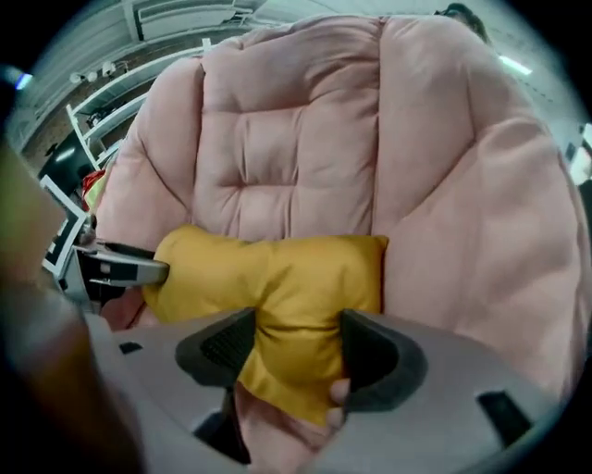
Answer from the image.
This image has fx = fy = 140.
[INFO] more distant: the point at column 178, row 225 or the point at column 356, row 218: the point at column 178, row 225
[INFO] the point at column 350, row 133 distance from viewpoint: 15.4 centimetres
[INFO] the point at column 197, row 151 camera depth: 23.4 centimetres
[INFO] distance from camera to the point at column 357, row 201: 17.1 centimetres
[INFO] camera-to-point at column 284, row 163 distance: 20.7 centimetres
